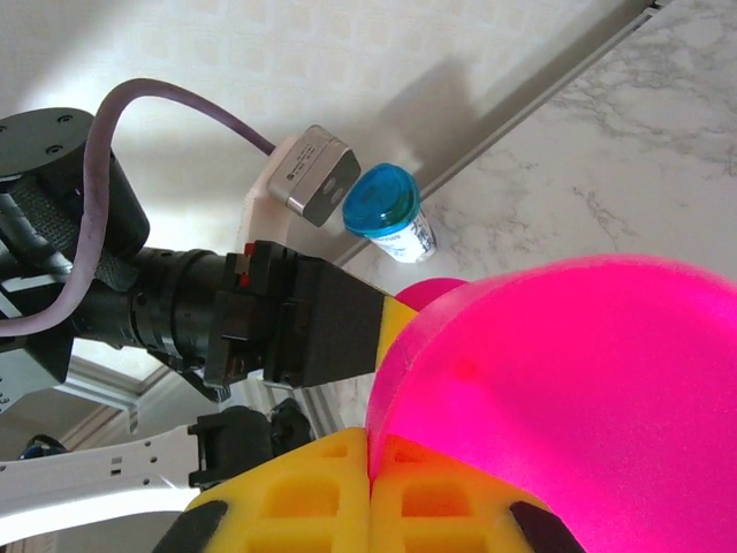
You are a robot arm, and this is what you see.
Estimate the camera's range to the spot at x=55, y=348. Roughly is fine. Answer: 0.24 m
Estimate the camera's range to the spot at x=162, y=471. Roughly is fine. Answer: 0.39 m
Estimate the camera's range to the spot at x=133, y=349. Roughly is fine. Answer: 0.71 m
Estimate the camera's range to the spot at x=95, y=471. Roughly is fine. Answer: 0.38 m
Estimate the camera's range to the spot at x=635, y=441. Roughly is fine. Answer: 0.11 m
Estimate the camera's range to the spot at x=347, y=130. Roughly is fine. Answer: 0.61 m
